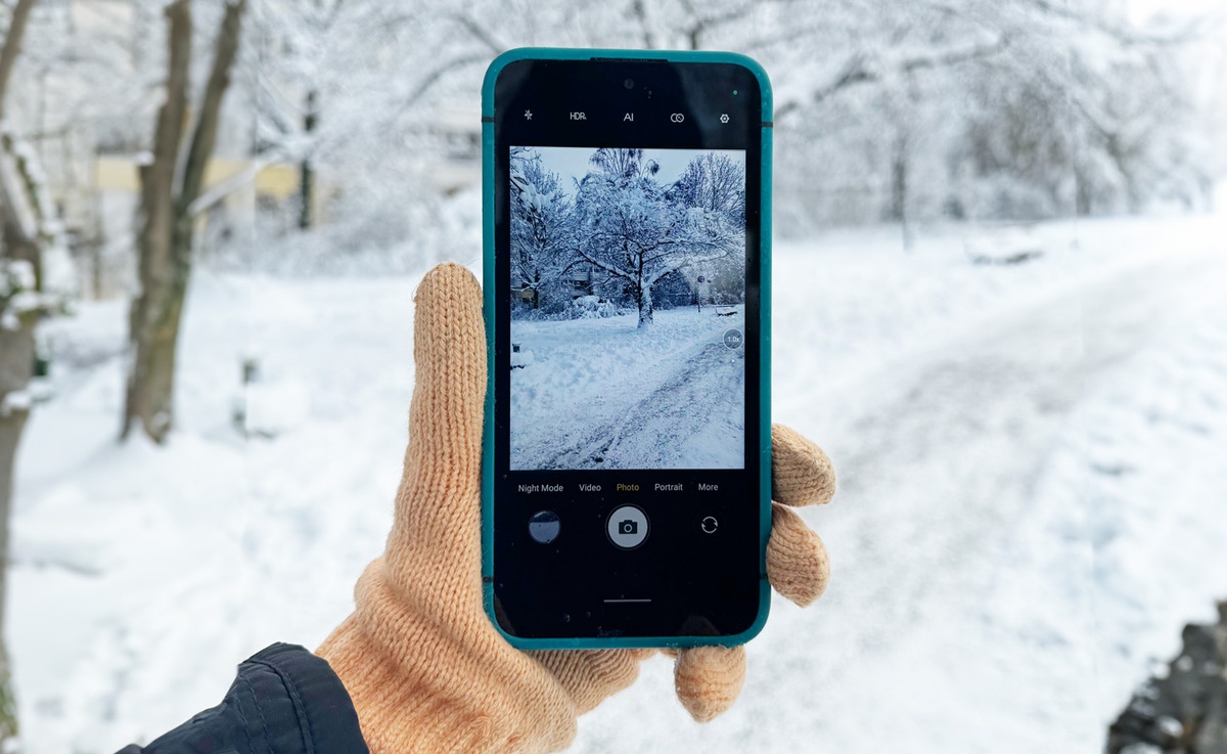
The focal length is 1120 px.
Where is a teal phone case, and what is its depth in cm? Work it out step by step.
Pixel: (491, 343)
Edges: (614, 53), (624, 642)
Size in pixels = √((624 - 614)² + (642 - 53)²) = 589 px
Actual size ≈ 16.5 cm
Distance = focal length · actual size / size in pixels = 1120 · 16.5 / 589 = 31.4 cm
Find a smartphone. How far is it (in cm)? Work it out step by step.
Pixel: (625, 349)
Edges: (625, 54), (625, 644)
Size in pixels = 644 - 54 = 590 px
Actual size ≈ 16.6 cm
Distance = focal length · actual size / size in pixels = 1120 · 16.6 / 590 = 31.5 cm
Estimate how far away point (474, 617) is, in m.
0.305
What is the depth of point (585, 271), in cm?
31.5
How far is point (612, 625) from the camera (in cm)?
31.5
